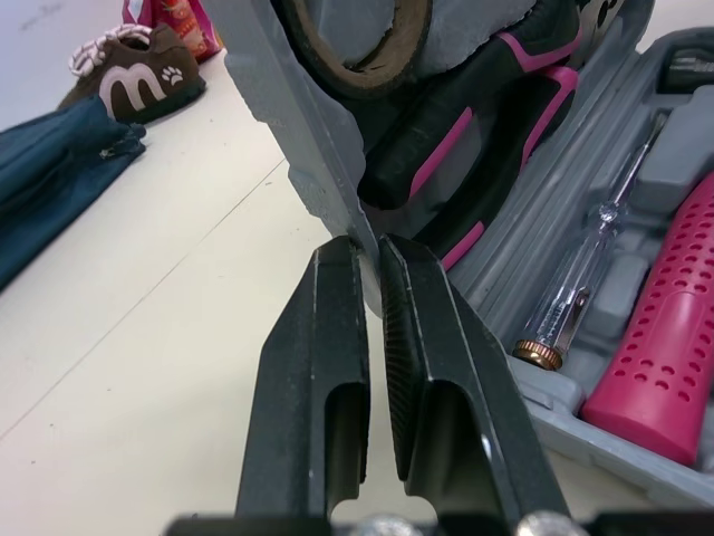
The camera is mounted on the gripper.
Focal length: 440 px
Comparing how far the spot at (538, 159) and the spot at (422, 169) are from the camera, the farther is the spot at (538, 159).
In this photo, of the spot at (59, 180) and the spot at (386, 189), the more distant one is the spot at (59, 180).
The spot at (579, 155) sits 0.17 metres from the camera.
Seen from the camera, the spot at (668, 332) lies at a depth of 0.12 metres.
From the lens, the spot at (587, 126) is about 0.17 metres away.
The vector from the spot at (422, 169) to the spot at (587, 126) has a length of 0.11 metres.
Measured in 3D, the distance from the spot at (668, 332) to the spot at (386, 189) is 0.09 metres.
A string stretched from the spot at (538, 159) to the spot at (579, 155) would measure 0.02 metres.
